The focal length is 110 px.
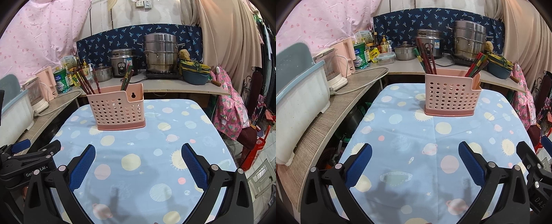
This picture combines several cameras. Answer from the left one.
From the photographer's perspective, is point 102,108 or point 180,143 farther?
point 102,108

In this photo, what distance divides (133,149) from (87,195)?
0.610 feet

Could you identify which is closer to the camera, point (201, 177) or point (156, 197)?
point (201, 177)

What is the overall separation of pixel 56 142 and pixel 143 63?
3.717 ft

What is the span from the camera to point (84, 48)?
0.970m

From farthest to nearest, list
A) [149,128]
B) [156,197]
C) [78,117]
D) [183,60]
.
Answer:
1. [183,60]
2. [78,117]
3. [149,128]
4. [156,197]

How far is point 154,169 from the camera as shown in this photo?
241mm

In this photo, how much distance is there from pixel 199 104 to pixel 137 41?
0.845 metres

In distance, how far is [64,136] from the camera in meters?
0.363

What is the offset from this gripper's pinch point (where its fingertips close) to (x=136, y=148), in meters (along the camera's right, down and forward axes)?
(-0.008, 0.058, 0.175)

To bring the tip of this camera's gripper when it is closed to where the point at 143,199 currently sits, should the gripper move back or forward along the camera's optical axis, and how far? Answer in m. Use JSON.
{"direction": "forward", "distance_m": 0.049}

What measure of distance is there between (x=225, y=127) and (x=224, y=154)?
66.7cm

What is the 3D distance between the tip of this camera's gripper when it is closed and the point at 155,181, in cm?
14.9

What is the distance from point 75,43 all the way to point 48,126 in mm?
1045

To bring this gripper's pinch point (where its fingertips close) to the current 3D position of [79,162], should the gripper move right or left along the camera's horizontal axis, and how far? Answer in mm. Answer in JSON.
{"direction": "left", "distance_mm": 52}

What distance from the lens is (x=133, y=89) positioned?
0.367 metres

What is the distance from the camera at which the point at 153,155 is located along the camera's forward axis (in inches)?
10.92

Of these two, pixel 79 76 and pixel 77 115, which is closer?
pixel 79 76

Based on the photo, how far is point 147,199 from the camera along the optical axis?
0.178 m

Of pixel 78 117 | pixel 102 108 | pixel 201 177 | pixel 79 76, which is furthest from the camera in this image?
pixel 78 117

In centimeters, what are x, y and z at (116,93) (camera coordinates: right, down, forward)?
(-6.8, -6.6, 30.6)

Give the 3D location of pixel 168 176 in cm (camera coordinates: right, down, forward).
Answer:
(7.2, 14.5, 22.0)

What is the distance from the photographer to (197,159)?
3.02 inches

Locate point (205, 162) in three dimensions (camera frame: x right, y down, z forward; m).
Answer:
(0.056, 0.039, 0.071)

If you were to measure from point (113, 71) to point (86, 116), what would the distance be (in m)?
0.570

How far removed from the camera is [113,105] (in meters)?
0.331

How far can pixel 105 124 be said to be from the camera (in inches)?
14.78
